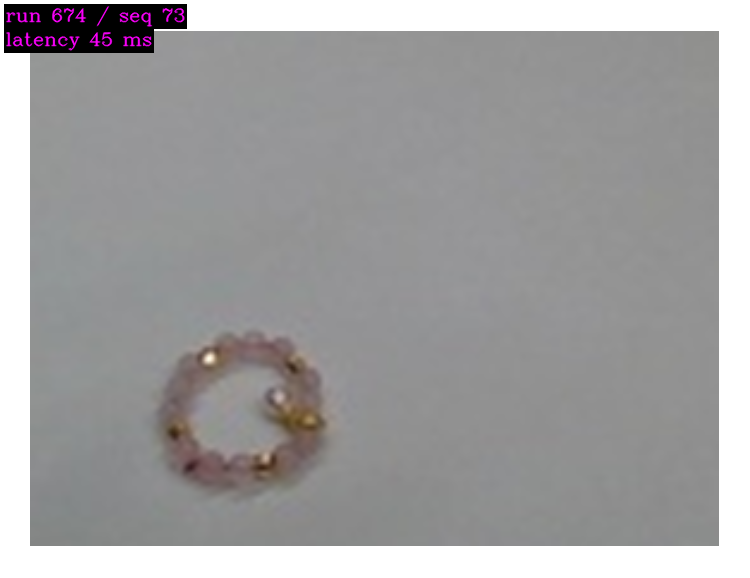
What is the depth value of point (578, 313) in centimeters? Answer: I'd say 20.6 cm.
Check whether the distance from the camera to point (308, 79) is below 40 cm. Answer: yes
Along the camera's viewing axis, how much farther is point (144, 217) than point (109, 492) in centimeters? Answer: By about 3.7 cm.
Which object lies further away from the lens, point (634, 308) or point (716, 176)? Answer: The more distant is point (716, 176).
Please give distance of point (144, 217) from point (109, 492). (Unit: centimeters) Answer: Roughly 5.7 cm in a straight line.
